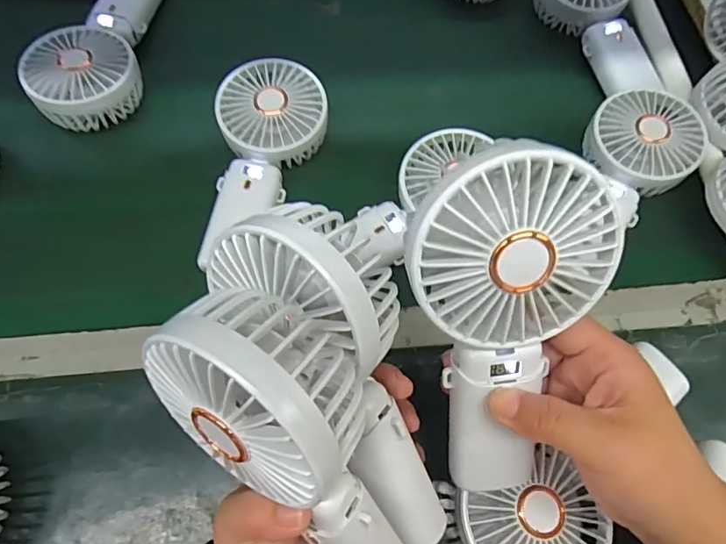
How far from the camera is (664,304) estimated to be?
15.55 inches

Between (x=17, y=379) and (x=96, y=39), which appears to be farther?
(x=96, y=39)

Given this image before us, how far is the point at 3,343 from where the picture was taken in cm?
35.6

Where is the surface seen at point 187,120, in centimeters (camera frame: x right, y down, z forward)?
(-16.9, -14.5, 49.2)

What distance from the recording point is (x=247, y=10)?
1.719ft

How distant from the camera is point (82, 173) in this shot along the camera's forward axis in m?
0.449

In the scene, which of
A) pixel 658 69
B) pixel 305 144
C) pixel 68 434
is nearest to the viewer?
pixel 68 434

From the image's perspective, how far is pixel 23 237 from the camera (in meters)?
0.430

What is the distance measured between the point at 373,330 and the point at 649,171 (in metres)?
0.314

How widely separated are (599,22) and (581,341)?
381 millimetres

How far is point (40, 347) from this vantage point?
1.172 feet

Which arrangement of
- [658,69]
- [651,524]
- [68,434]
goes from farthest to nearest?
[658,69] > [68,434] > [651,524]

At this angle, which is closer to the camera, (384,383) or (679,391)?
(384,383)

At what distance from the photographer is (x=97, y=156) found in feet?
1.473

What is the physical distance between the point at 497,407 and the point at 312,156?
0.886ft

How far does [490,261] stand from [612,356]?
0.082m

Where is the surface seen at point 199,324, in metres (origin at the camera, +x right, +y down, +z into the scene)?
(-0.056, 0.018, 0.175)

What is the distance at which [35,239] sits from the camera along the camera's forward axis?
0.437 meters

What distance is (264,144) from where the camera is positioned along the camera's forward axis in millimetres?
400

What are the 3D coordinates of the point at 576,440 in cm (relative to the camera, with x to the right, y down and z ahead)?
(9.2, 7.3, 22.3)

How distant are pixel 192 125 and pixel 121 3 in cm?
11.6

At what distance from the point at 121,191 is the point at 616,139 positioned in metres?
0.431

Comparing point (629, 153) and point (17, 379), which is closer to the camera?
point (17, 379)
